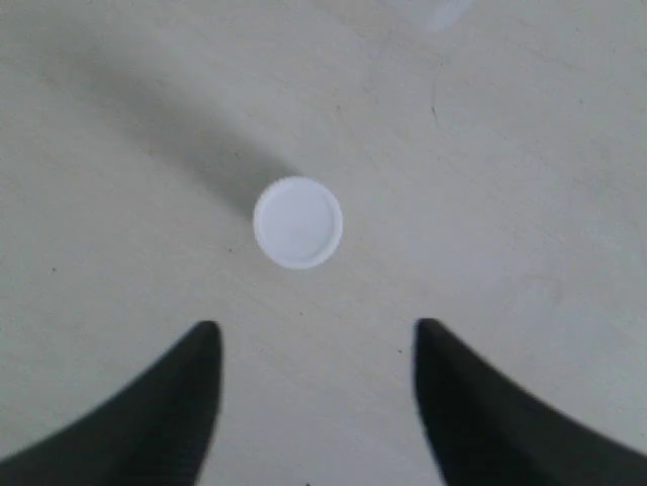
how much to move the arm left or right and up or down so it lines up with the bottle
In cm, please. Return JSON. Use signs: + is right and down. -> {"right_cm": -0.8, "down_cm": -0.3}
Along the approach direction, how far must the gripper still advance to reach the bottle (cm)? Return JSON. -> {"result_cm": 8.4}
